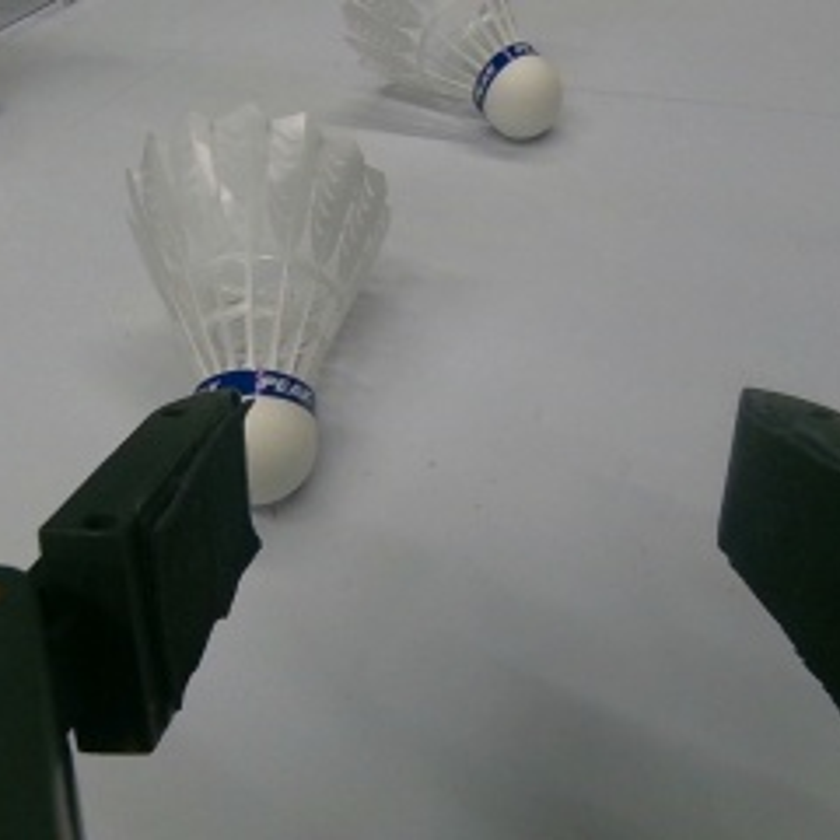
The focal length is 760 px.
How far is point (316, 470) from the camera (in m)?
0.168
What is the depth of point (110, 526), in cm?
6.9
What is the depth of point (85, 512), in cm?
6.9
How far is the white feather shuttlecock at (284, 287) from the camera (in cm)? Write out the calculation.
Physical span: about 4.7 cm
Edges: (184, 328), (375, 250)
Span in the image = sqrt((375 - 184)^2 + (328 - 250)^2) = 206 px
Distance = focal length * physical span / span in the image = 760 * 4.7 / 206 = 17.3 cm
